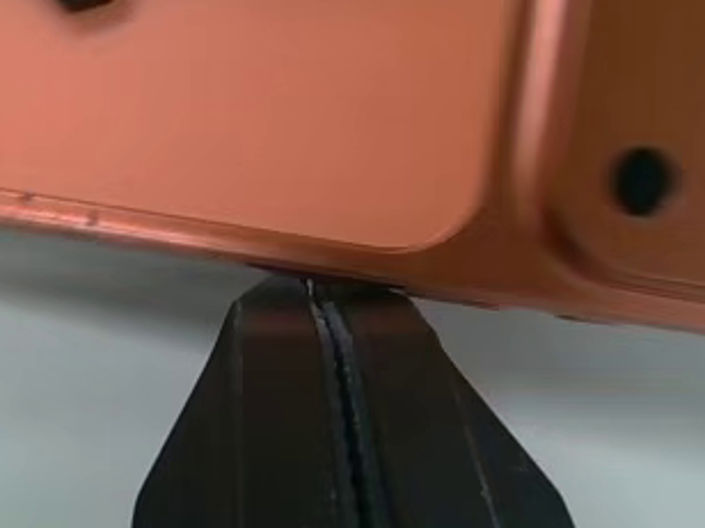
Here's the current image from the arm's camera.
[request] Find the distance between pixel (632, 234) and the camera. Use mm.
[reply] approximately 83mm
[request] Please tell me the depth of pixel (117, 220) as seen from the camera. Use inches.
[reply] approximately 3.3in
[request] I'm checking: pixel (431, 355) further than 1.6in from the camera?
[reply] yes
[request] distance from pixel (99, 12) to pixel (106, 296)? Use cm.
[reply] approximately 3.4cm
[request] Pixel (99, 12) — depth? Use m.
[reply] approximately 0.089m
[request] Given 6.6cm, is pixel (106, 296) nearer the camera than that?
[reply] no
